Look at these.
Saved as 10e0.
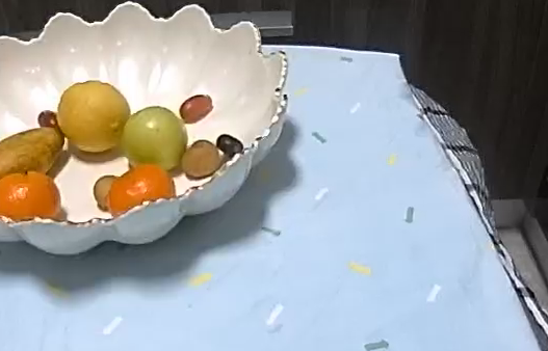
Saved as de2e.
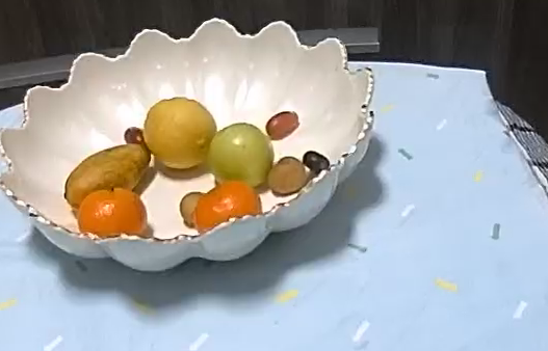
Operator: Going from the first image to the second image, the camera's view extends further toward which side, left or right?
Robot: Left.
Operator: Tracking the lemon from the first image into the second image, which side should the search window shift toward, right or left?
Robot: Right.
